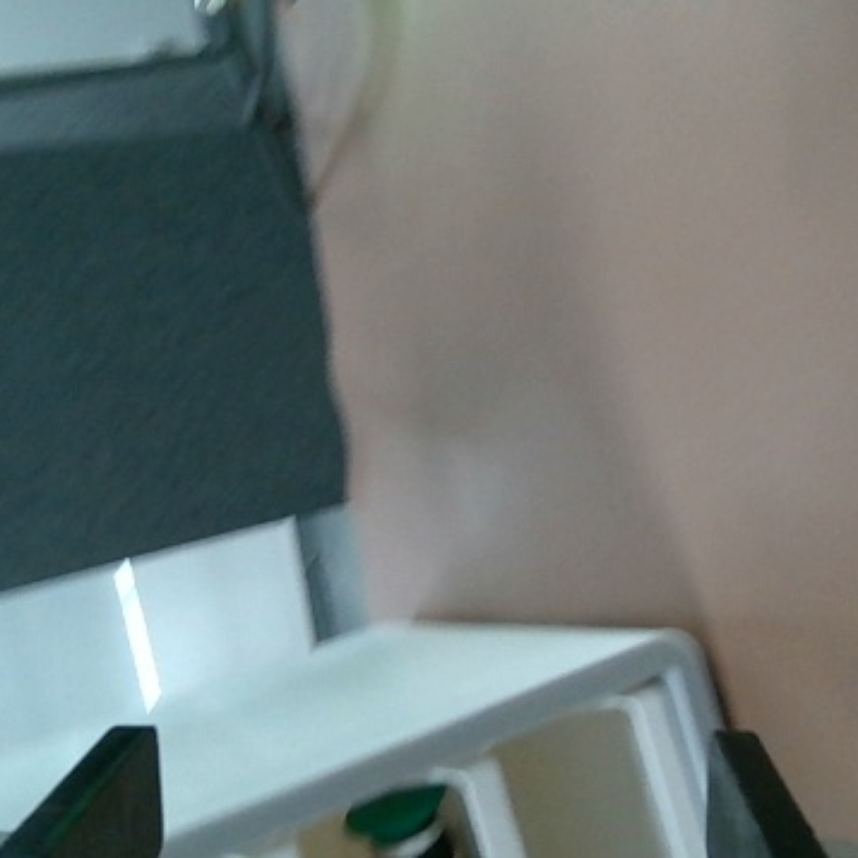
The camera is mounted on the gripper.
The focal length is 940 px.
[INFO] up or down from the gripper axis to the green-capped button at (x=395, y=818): down
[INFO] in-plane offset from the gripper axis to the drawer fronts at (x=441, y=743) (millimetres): 6 to the left, 43 down
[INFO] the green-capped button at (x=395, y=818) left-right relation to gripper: left
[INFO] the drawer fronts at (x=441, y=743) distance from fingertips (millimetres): 122
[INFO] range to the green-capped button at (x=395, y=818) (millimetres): 326
